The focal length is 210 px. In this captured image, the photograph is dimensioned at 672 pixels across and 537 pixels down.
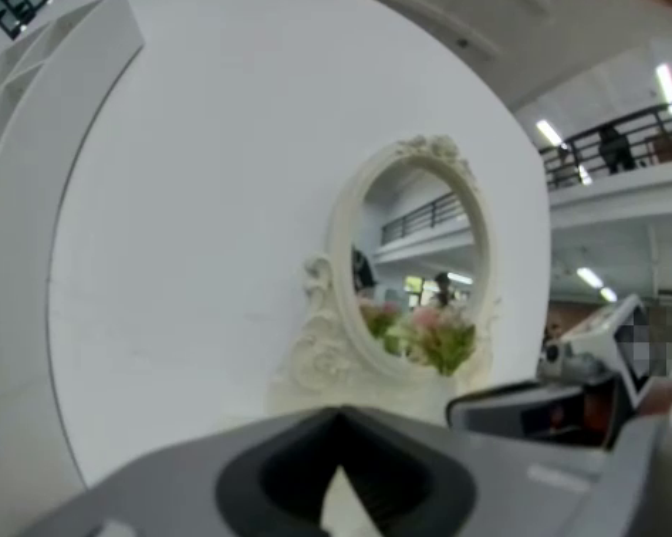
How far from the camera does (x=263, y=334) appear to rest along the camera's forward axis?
45.2 cm

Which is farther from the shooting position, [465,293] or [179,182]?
[465,293]

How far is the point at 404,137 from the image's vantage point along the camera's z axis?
0.58 meters

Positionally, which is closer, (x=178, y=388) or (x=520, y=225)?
(x=178, y=388)

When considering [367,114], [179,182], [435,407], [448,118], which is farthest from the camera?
[448,118]

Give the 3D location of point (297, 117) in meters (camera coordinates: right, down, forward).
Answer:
(-0.098, -0.400, 0.513)

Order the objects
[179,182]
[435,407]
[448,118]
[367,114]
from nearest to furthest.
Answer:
[435,407]
[179,182]
[367,114]
[448,118]

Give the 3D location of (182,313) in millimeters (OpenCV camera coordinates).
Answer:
(-342, 90, 410)

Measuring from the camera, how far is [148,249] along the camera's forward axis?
0.40 meters

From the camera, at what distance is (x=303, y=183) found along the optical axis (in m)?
0.50

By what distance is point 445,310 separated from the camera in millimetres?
327

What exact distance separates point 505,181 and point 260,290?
939 millimetres

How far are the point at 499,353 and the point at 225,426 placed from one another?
89.2 cm

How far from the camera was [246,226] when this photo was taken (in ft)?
1.52

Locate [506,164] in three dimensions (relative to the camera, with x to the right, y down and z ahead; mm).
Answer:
(683, -448, 713)

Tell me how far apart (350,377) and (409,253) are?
359 mm

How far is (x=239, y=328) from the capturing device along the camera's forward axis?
17.30 inches

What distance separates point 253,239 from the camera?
0.47m

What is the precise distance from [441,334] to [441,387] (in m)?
0.11

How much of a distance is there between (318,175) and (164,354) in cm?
55.9

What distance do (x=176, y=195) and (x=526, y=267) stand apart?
116.4 centimetres

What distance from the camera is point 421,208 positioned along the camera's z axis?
59.7cm

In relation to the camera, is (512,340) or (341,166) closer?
(341,166)
